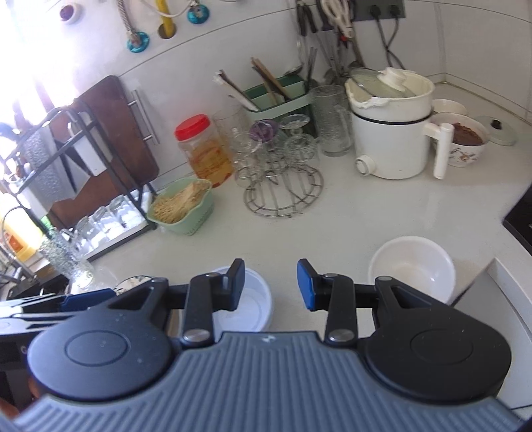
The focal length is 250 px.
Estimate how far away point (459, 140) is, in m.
0.397
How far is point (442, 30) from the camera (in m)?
0.582
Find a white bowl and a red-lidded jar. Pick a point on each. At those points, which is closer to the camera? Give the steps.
White bowl: pixel (416, 261), depth ≈ 29.7 cm
Red-lidded jar: pixel (196, 135), depth ≈ 52.7 cm
Compare the depths: 29.7 < 52.7
Answer: white bowl
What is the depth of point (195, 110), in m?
0.571
